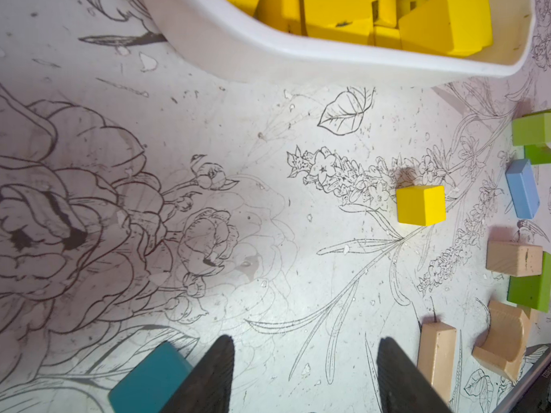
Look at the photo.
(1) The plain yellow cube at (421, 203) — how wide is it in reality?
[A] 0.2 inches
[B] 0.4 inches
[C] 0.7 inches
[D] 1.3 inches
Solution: D
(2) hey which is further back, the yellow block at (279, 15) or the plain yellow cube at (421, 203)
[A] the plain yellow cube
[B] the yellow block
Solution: A
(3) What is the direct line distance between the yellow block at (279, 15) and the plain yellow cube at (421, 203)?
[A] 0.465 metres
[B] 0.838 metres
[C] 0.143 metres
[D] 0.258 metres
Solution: C
